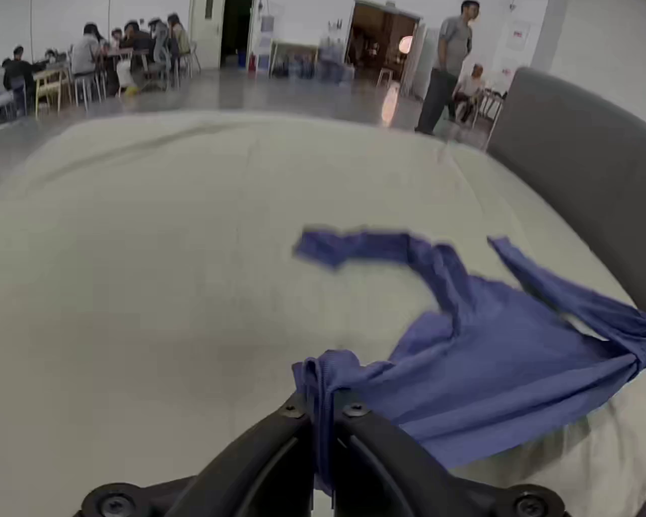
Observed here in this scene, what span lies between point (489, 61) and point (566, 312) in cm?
845.5

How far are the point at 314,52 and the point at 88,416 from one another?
655.1 centimetres

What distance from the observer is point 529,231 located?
0.684m

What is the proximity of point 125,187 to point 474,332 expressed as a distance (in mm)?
719

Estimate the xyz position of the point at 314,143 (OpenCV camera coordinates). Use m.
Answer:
(-0.024, -0.354, 0.841)

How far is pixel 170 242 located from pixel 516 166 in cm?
134.0

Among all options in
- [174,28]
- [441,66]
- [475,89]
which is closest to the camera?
[441,66]

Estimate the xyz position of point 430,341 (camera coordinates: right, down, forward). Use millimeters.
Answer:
(144, 111, 356)

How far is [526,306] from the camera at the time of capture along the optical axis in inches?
16.63

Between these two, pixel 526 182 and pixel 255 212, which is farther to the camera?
pixel 526 182

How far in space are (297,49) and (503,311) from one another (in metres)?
6.332

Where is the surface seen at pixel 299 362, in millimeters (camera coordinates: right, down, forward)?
(-27, 119, 315)

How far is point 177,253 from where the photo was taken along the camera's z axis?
40.9 centimetres

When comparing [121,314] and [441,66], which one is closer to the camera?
[121,314]

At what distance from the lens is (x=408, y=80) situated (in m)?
5.928

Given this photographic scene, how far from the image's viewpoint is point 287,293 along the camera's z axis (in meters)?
0.390

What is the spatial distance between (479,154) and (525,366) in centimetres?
115.9

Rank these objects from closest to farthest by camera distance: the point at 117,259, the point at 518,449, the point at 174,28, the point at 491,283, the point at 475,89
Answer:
1. the point at 518,449
2. the point at 117,259
3. the point at 491,283
4. the point at 174,28
5. the point at 475,89

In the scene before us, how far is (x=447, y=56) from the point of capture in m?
2.296

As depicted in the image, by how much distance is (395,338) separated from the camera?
36.2 centimetres

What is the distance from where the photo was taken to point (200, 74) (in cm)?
466.6

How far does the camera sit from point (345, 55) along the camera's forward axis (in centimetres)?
536.8

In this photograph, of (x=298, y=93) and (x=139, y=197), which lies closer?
(x=139, y=197)
